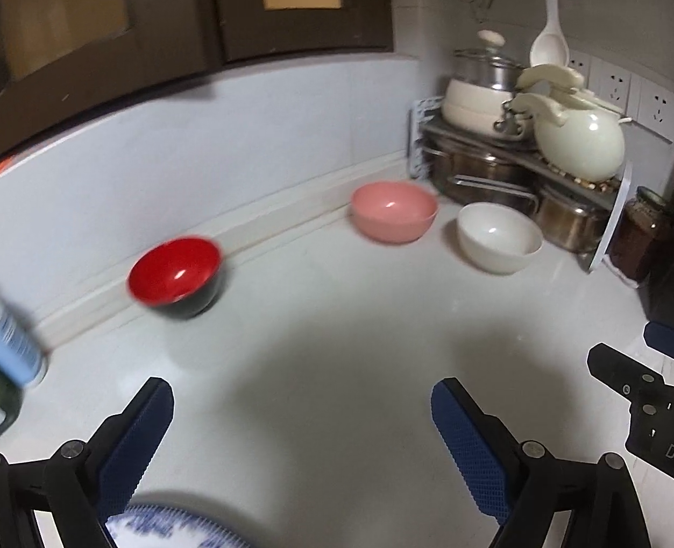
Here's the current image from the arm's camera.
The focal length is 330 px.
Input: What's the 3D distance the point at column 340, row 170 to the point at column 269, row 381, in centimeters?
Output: In the real scene, the point at column 340, row 170 and the point at column 269, row 381 are separated by 37cm, point to point.
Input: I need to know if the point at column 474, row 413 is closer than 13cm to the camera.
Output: Yep
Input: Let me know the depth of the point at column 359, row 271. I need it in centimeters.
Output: The distance from the camera to the point at column 359, row 271 is 43cm.
